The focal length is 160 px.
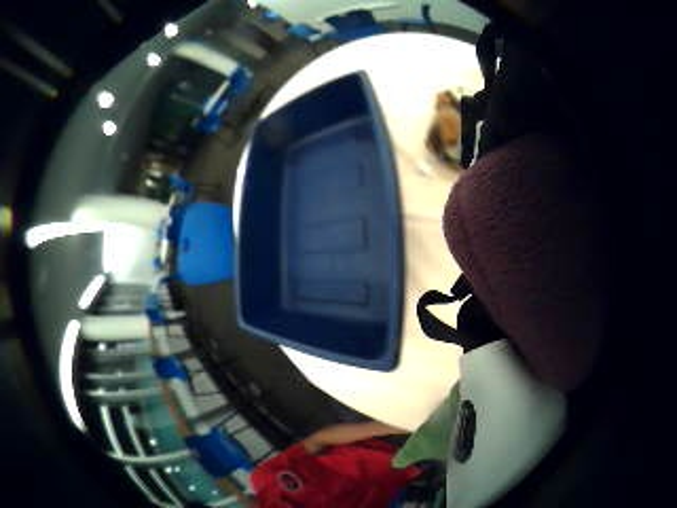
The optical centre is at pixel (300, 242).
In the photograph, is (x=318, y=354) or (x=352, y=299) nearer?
(x=318, y=354)

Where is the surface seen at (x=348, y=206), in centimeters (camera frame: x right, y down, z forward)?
(7.6, -6.0, 25.7)

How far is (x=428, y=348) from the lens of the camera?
163mm

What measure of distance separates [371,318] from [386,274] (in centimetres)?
6.6

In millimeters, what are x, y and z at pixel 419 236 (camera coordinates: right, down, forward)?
(160, -10, 191)

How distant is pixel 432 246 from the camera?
0.180 metres

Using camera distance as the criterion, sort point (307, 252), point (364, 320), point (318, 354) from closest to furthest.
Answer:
point (318, 354) → point (364, 320) → point (307, 252)

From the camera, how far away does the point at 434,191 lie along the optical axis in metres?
0.180

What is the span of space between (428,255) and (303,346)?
0.636ft

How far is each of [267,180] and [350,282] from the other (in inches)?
9.81

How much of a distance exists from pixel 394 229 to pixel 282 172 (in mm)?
294

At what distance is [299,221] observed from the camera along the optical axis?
314mm

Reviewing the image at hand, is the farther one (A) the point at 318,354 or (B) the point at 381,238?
(B) the point at 381,238

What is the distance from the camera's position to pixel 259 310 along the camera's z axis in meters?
0.272

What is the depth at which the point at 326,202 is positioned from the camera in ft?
0.927

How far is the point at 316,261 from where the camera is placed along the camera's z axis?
0.913ft

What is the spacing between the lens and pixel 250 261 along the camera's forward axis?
278mm

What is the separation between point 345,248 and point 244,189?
8.08 inches

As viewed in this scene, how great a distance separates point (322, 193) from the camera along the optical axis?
290 millimetres

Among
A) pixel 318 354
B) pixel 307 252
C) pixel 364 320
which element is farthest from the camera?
pixel 307 252

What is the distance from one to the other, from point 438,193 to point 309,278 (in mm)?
239

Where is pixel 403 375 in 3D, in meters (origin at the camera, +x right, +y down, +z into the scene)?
(0.152, 0.199, 0.174)

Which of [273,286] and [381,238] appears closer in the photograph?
[381,238]
